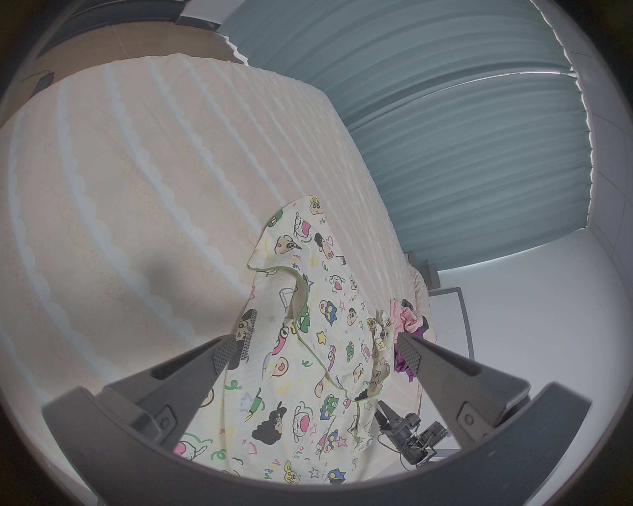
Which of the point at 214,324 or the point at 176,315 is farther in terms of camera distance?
the point at 214,324

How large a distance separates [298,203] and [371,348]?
42.3 cm

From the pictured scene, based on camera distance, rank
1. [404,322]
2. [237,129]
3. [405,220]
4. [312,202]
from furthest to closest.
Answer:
1. [405,220]
2. [404,322]
3. [312,202]
4. [237,129]

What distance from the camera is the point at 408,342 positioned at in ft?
0.256

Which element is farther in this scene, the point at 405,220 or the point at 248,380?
the point at 405,220

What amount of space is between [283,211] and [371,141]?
1.296 metres

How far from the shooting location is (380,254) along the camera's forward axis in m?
0.703

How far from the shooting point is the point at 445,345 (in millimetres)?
1114

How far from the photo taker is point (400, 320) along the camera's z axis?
660 millimetres

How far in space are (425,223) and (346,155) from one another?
3.934 feet

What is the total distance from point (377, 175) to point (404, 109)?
56.8 cm

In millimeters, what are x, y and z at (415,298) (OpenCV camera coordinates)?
(820, 374, 1241)

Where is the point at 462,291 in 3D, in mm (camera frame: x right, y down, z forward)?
(1491, 395, 1370)

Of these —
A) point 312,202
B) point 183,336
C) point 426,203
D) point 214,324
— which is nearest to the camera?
point 183,336

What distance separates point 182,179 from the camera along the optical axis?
0.512 feet

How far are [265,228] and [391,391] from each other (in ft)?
2.386

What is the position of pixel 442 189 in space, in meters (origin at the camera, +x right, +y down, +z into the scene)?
(1.078, -0.530, 1.190)

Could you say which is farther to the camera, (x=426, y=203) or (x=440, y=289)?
(x=440, y=289)

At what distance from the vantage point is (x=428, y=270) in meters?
1.707

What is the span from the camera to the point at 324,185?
1.426 feet

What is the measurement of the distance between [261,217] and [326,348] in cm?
23.8

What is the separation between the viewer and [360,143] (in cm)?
118.9

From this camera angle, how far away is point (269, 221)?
0.826 feet
